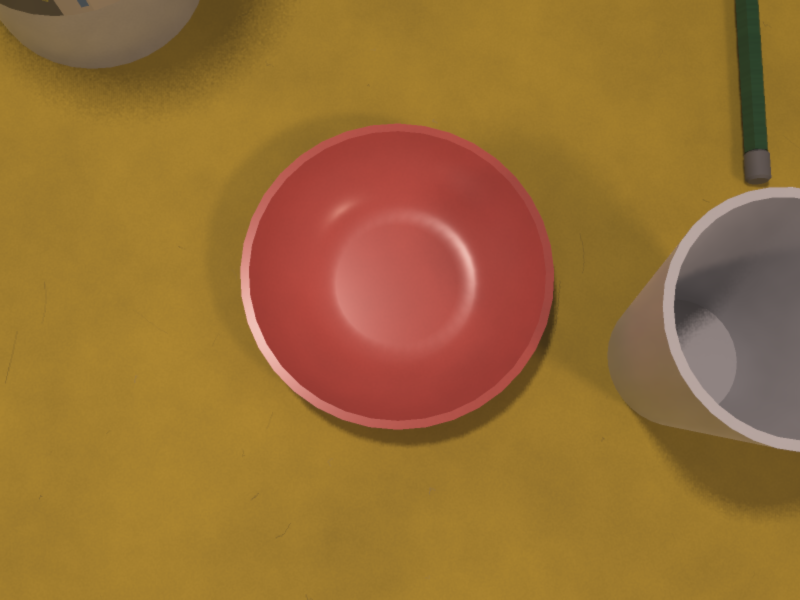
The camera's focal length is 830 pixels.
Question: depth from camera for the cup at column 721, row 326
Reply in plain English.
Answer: Depth: 317 mm.

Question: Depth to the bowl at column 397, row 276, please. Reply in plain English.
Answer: About 317 mm from the camera.

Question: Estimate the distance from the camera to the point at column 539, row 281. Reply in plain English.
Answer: It's about 299 mm away.

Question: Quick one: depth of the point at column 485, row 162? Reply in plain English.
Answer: The camera is 306 mm from the point at column 485, row 162.

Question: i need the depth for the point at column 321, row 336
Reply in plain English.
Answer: It's about 310 mm away.

